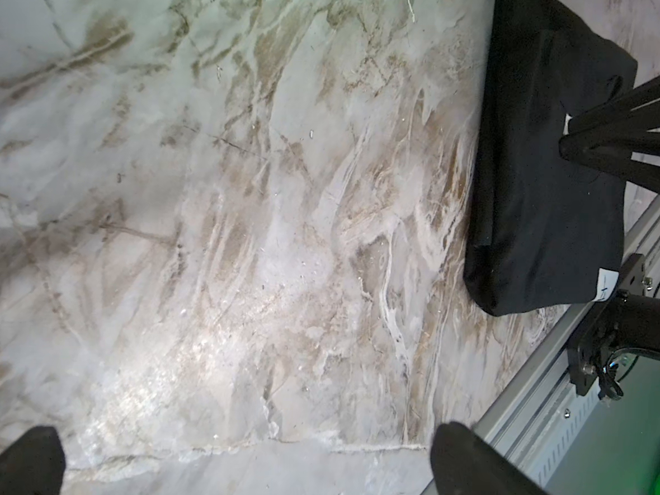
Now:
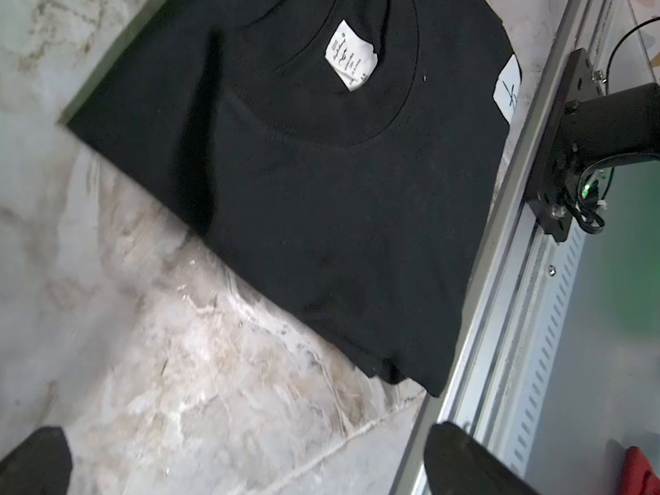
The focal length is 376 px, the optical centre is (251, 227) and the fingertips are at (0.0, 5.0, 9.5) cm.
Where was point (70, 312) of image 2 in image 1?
[307, 249]
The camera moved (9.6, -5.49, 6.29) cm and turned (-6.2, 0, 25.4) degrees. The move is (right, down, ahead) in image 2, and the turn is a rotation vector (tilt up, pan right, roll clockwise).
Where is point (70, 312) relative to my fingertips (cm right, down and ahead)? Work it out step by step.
Match in image 1: (307, 249)
Lens distortion: small
With the camera's turn undone = (307, 249) rotated by (6.2, 0, -25.4) degrees = (302, 183)
Shift in x = 302 - 70 = 232 px
Pixels from centre = 302 - 251 = 51 px
Depth = (focal length * move right - pixels from centre * move ahead) / shift = (376 * 9.6 - 51 * 6.29) / 232 = (3609.6 - 320.79) / 232 = 3288.81 / 232 = 14.2 cm
Right of the camera ≈ -6.8 cm
Down from the camera ≈ 3.0 cm
Offset = (right, down, depth) - fingertips = (-6.8, 3.0, 14.2) - (0.0, 5.0, 9.5) = (-6.8, -2.0, 4.7) cm
Between the fingers? no
